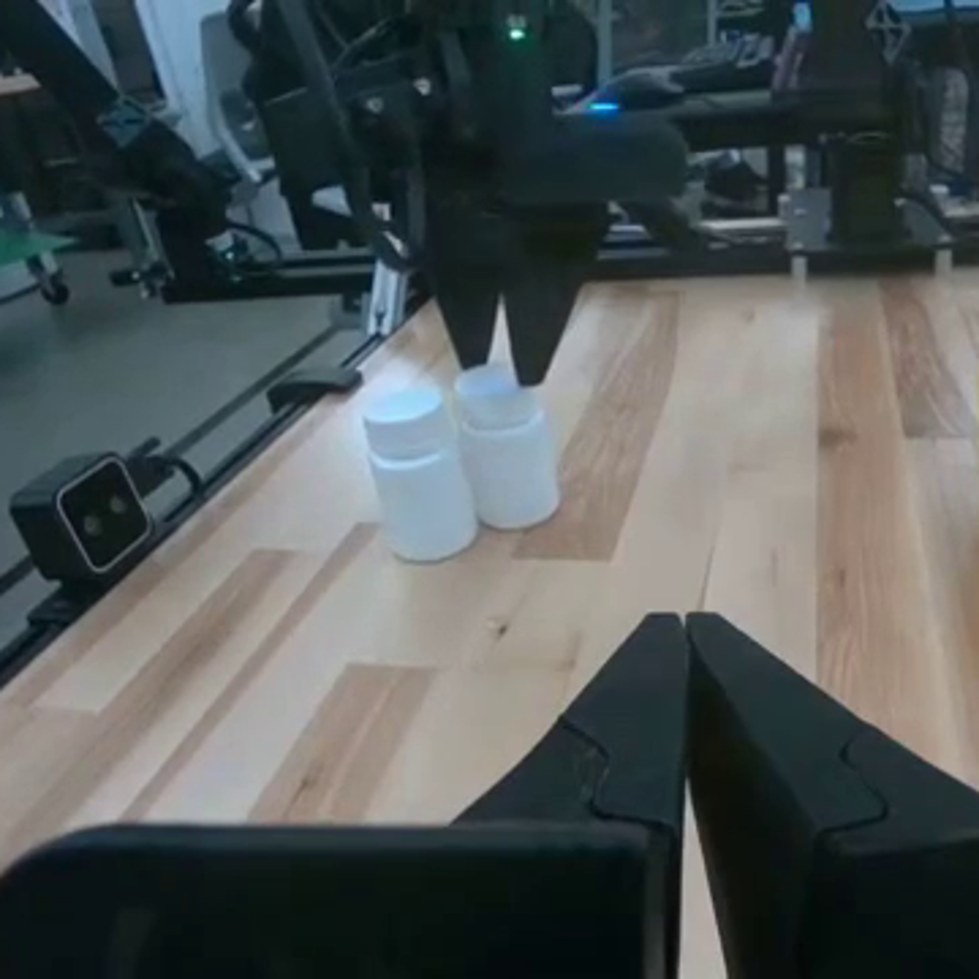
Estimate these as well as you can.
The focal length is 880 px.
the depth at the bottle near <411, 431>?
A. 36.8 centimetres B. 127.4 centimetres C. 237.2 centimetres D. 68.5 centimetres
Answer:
A.
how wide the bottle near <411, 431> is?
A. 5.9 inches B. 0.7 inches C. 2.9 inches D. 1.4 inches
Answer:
D.
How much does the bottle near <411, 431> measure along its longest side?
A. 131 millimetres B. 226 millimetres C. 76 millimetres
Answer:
C.
